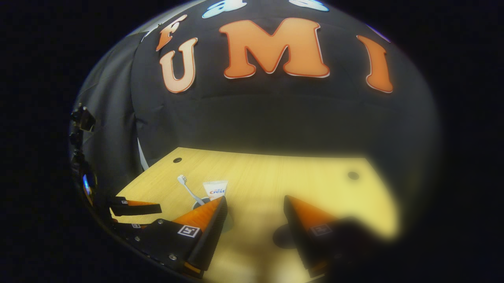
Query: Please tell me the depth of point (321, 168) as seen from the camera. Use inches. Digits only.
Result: 17.5
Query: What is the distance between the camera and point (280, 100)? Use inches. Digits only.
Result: 16.4
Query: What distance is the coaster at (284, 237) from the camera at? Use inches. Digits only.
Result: 8.9
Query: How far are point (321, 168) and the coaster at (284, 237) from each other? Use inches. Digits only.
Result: 13.1
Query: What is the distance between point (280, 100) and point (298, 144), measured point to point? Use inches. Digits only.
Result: 8.6
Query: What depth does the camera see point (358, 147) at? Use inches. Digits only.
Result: 15.9
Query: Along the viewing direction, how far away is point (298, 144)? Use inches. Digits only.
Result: 19.8
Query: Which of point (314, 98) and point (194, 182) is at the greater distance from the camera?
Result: point (194, 182)
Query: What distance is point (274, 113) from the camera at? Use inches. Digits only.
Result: 17.8
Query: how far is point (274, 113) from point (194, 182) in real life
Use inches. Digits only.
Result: 17.4
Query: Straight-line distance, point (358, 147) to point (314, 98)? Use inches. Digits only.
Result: 12.7
